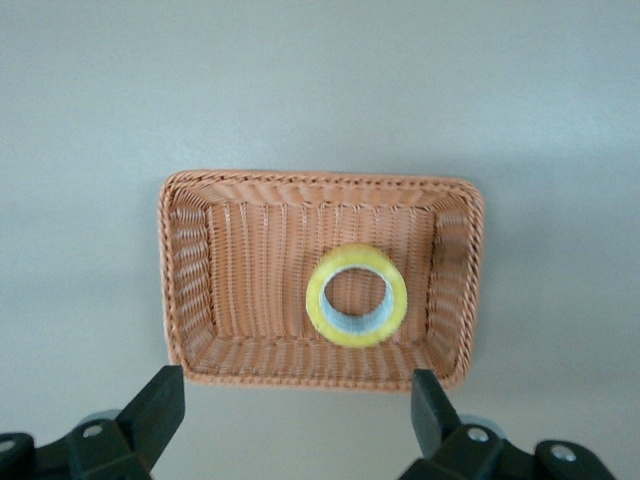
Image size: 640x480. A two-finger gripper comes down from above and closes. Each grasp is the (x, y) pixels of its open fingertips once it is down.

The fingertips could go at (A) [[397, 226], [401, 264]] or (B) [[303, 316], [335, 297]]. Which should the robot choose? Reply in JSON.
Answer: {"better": "B", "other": "finger_hits_object"}

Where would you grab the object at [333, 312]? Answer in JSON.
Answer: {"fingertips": [[299, 302], [333, 295]]}

